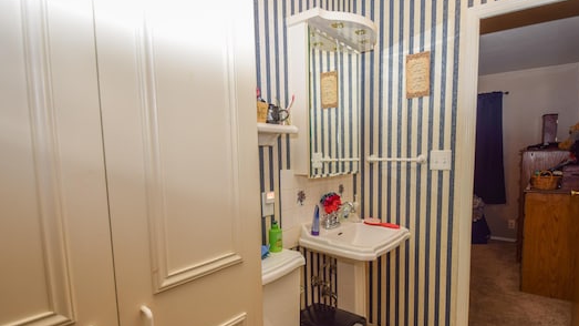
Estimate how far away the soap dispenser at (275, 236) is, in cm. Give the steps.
Edge pixels: (274, 220), (276, 252)
Physical size ≈ 15.5 cm
Size in the image = √((276 − 274)² + (252 − 220)²) = 32 px
Focal length ≈ 310 px
Distance from the camera = focal length × physical size / size in the image = 310 × 15.5 / 32 = 150.2 cm
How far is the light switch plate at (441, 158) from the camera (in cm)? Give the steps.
Edge pixels: (428, 160), (451, 160)
Physical size ≈ 14.2 cm
Size in the image = 451 − 428 = 23 px
Distance from the camera = focal length × physical size / size in the image = 310 × 14.2 / 23 = 191.4 cm
